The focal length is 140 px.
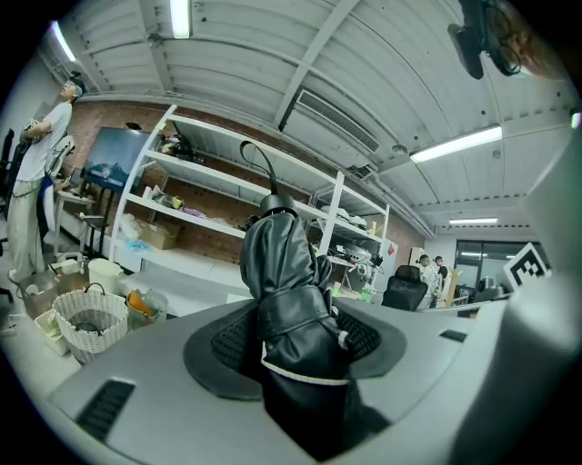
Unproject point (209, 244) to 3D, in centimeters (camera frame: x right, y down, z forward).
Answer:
(-100.9, 16.4, 151.8)

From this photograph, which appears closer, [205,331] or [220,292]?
[205,331]

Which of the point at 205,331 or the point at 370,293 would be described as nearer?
the point at 205,331

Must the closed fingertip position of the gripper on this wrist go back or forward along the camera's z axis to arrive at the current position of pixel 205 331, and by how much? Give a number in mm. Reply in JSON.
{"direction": "back", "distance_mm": 48}

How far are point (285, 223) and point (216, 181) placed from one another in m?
1.37

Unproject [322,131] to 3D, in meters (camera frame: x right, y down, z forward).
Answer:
(0.375, -1.275, 1.502)

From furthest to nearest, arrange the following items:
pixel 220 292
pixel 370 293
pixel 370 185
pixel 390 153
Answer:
pixel 370 185, pixel 390 153, pixel 220 292, pixel 370 293

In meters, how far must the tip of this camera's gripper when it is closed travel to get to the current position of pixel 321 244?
1.29

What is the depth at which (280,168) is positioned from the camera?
1506 mm

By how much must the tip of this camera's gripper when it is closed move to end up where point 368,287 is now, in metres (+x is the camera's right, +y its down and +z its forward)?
(0.436, 0.276, 0.602)

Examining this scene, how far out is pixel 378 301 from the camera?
178.5 cm

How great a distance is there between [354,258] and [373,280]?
0.46 m

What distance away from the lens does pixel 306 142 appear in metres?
1.79

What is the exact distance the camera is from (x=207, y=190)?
4.943ft

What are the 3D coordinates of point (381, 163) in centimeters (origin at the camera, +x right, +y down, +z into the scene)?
(156.0, -120.6, 203.1)

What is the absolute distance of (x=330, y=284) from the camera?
1.95 meters

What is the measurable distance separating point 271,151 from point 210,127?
60.7 cm

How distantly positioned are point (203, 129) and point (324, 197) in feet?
5.50

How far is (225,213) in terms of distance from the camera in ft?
5.22

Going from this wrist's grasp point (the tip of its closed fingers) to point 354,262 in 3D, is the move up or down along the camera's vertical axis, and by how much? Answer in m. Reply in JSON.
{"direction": "down", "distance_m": 0.295}

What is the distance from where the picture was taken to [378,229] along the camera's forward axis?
6.208 feet

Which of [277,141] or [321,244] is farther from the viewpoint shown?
[277,141]

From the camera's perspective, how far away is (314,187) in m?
1.76

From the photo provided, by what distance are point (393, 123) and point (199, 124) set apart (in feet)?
7.23

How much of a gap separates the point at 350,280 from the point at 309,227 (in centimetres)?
111.0

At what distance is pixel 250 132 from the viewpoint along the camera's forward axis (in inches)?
66.02

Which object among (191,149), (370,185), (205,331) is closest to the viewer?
(205,331)
